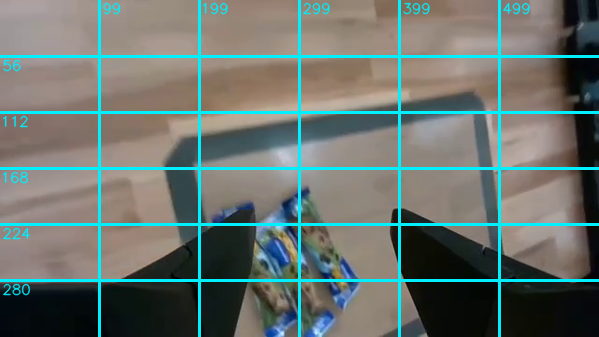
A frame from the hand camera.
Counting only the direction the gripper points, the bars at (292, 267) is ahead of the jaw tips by 0.16 metres.
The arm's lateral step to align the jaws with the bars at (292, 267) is 0.02 metres left.
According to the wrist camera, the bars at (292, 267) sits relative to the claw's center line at 0.14 metres down.
